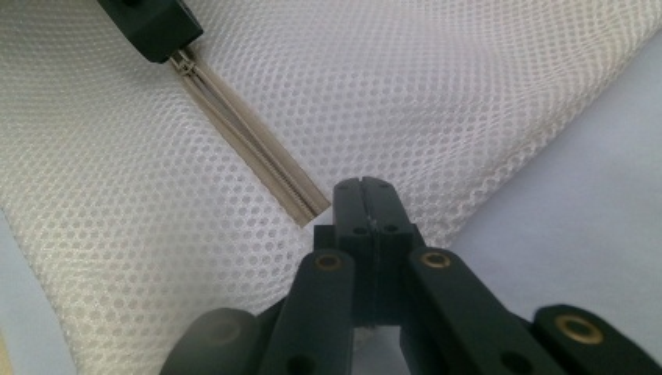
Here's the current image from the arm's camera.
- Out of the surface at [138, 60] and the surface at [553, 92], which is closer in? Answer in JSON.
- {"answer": "surface at [553, 92]"}
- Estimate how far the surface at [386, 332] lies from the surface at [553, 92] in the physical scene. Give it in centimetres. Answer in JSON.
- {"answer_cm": 8.6}
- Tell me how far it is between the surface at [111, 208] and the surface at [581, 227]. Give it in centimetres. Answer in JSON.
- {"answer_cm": 15.0}
